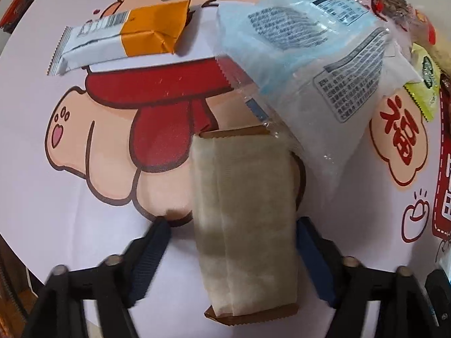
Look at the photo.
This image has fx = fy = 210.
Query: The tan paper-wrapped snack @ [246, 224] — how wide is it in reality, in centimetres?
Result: 5.6 centimeters
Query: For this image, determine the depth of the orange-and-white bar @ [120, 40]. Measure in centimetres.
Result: 10.6 centimeters
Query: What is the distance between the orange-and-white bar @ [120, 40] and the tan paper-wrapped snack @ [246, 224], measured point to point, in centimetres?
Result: 14.3 centimeters
